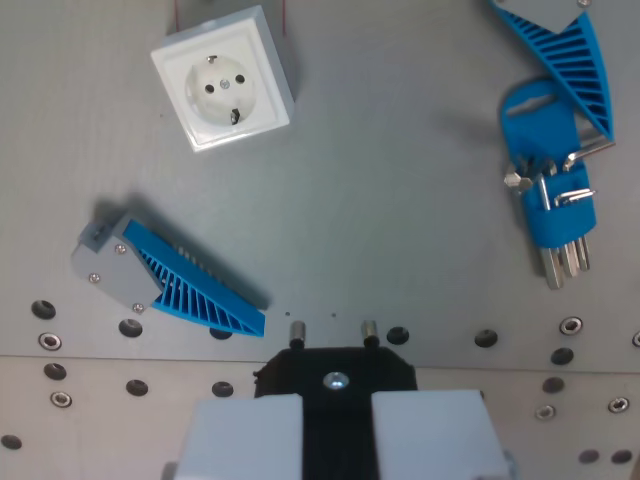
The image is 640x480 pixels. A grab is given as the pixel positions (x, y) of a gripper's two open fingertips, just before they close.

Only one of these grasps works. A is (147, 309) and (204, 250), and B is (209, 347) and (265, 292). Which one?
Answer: A

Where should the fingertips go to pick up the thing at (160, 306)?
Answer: [[94, 289], [155, 198]]

